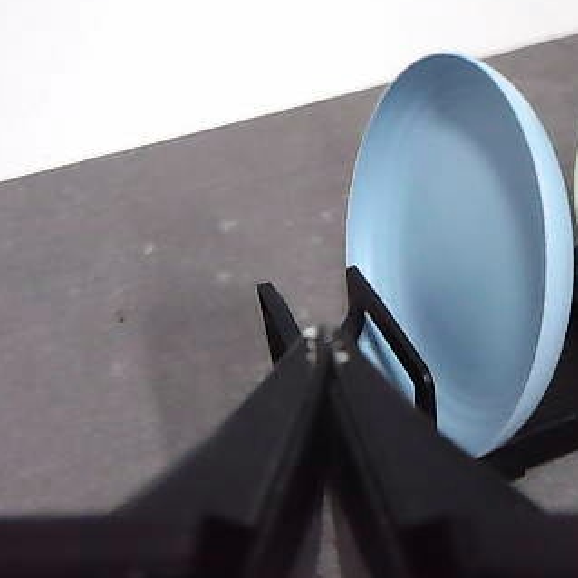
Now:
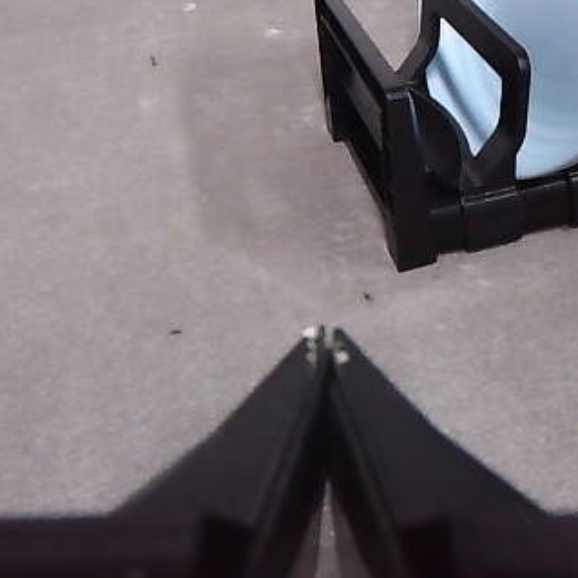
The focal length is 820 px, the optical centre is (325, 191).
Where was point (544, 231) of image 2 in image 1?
hidden
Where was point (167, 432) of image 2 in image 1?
out of view
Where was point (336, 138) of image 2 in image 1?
hidden
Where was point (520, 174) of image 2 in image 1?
hidden
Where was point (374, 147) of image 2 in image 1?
hidden
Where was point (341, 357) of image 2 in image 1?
on the gripper
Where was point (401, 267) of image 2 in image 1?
hidden
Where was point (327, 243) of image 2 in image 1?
hidden
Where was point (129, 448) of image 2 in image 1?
out of view
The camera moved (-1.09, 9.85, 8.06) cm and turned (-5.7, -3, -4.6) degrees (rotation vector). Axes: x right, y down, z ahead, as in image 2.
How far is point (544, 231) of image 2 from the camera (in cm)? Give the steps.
In image 1: hidden, so can't triangulate
Depth: about 33.3 cm
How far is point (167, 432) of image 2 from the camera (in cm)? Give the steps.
In image 1: out of view, so can't triangulate
Depth: about 26.6 cm
